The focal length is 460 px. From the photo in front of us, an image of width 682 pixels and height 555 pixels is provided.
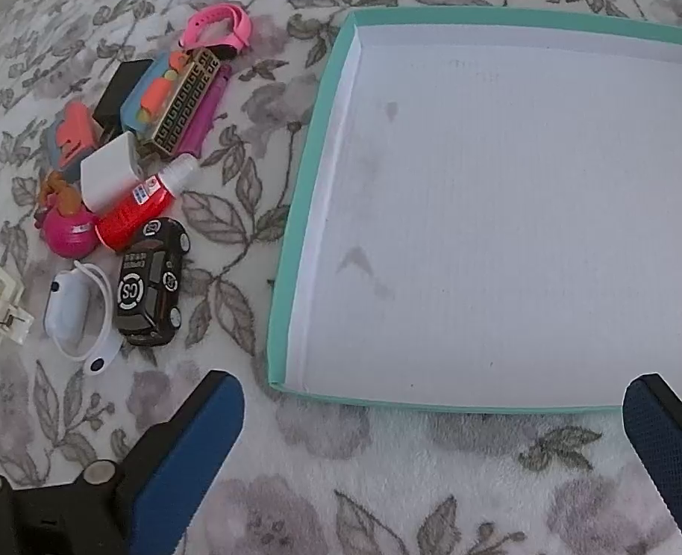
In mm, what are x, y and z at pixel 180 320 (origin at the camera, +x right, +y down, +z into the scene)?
(-89, 24, 243)

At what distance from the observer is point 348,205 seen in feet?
0.79

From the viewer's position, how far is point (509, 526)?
0.549 ft

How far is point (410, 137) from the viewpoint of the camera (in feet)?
0.82

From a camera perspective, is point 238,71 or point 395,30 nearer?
point 395,30

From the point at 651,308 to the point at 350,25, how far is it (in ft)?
0.80

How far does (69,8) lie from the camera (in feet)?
1.53

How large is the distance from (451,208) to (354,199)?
0.168 feet

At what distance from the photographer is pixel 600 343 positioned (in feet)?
0.60

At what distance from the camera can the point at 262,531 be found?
19.1cm

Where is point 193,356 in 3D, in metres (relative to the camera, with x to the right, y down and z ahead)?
(-0.079, 0.042, 0.232)

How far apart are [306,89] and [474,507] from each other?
0.859 feet

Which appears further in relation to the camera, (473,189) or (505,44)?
(505,44)

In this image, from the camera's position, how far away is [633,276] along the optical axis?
0.625ft

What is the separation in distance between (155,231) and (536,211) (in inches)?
8.21

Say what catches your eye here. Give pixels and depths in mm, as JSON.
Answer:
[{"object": "teal tray", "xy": [571, 17], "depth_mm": 228}]

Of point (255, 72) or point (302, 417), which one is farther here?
point (255, 72)

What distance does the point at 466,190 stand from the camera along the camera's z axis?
0.23m
